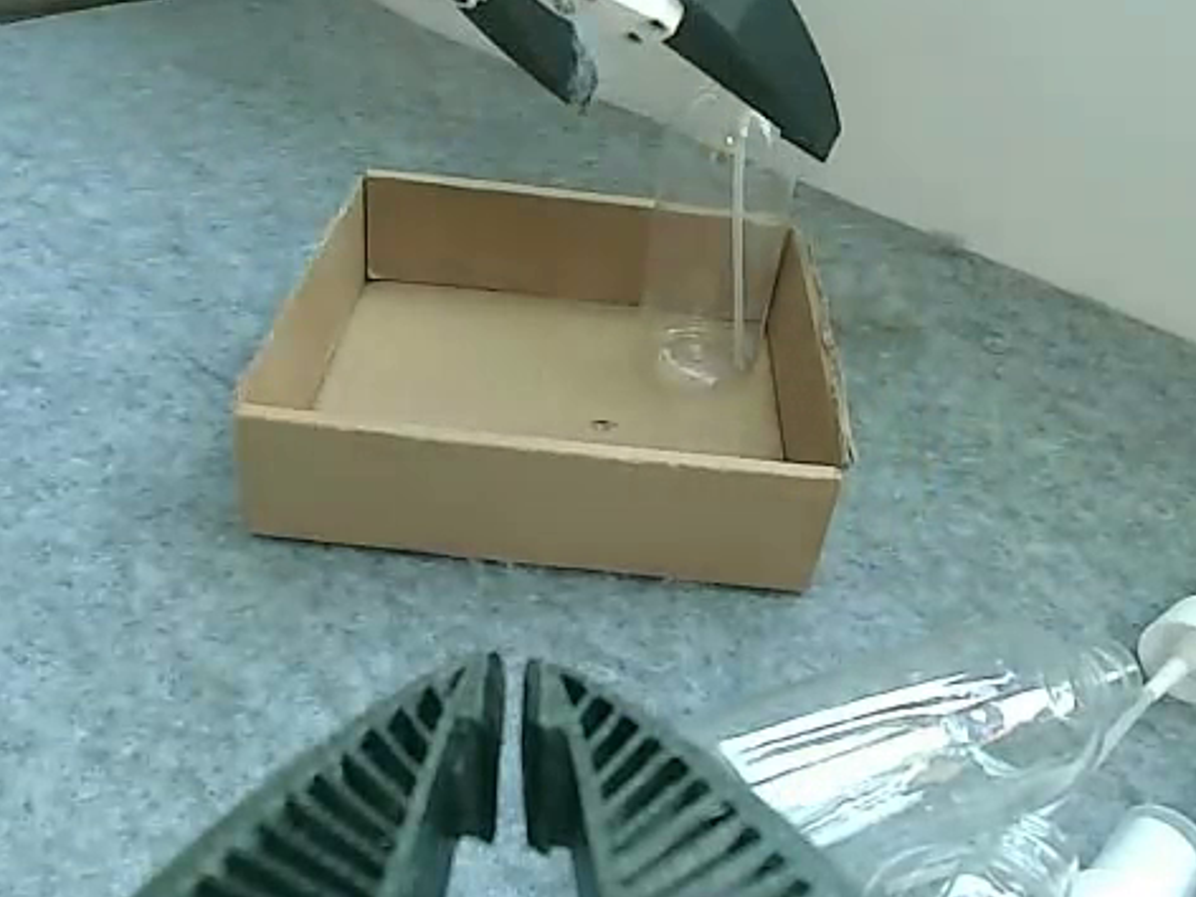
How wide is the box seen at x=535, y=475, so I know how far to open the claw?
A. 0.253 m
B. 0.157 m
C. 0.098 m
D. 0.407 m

B

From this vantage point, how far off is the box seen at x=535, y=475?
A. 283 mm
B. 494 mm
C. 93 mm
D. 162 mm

A

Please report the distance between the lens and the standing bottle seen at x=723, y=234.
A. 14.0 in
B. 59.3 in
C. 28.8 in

A

